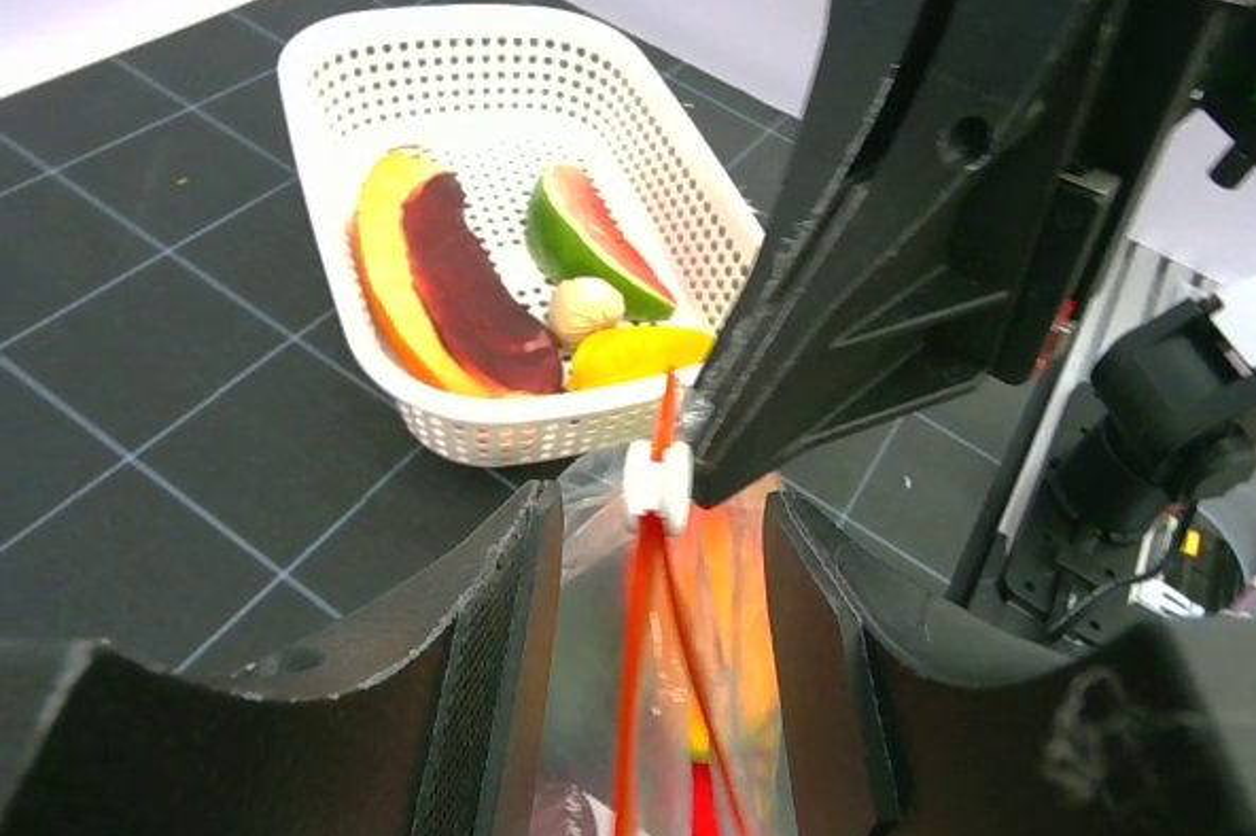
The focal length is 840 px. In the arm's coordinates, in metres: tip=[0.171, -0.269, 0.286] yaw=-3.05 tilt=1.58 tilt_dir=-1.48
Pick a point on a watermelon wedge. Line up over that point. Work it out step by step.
Watermelon wedge: at (578, 238)
Spot straight below the gripper: (662, 509)
Gap right in the picture ≈ -0.020 m
Gap up in the picture ≈ 0.334 m
Picture right, in the arm's axes = (cos(yaw), sin(yaw)) = (cos(-3.05), sin(-3.05)) = (-0.996, -0.091)
Picture up, in the arm's axes = (-sin(yaw), cos(yaw)) = (0.091, -0.996)
Move = gap right · picture right + gap up · picture up = -0.020 · (-0.996, -0.091) + 0.334 · (0.091, -0.996) = (0.050, -0.331) m
New position = tip + move = (0.171, -0.269) + (0.050, -0.331) = (0.221, -0.600) m
Distance to move = √(0.050² + (-0.331)²) = 0.335 m
Lined up before the move (within 0.02 m)? 0.335 ≥ 0.02, so no
